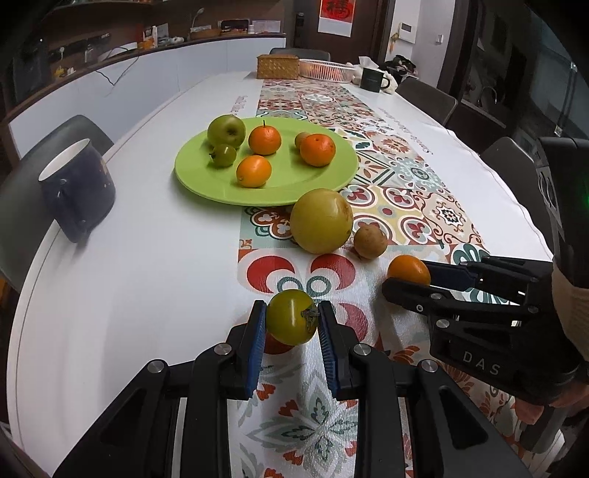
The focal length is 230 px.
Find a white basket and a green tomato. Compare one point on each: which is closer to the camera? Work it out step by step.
White basket: at (309, 68), depth ≈ 70.4 cm
Green tomato: at (291, 312), depth ≈ 10.7 cm
Depths: 10.7 < 70.4
Closer to the camera: green tomato
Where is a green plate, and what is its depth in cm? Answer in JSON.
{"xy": [293, 176], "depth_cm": 24.2}
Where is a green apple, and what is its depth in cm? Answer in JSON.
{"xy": [225, 130], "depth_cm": 24.0}
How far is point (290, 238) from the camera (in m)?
0.19
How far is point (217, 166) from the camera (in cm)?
24.5
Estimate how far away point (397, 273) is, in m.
0.15
